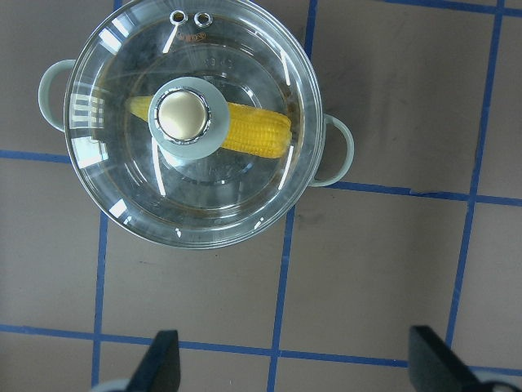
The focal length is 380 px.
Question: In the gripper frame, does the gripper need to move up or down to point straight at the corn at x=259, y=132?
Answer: up

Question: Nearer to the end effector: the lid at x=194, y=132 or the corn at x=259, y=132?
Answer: the lid

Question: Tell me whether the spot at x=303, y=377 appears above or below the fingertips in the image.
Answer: below

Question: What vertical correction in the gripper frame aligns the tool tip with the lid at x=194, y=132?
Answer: 3.7 inches up

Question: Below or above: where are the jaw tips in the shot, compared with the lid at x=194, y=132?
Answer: below

